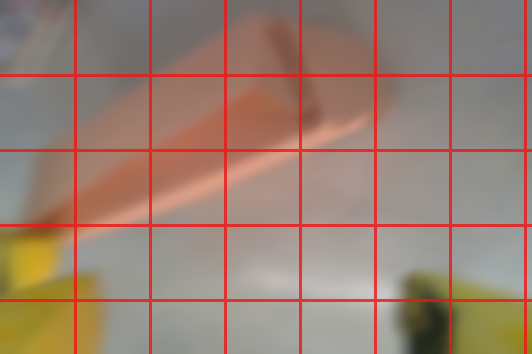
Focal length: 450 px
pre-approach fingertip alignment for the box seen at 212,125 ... left by 1.1 centimeters, up by 1.1 centimeters
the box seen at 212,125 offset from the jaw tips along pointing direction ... 5.8 centimeters
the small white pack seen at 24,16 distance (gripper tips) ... 32.0 centimeters
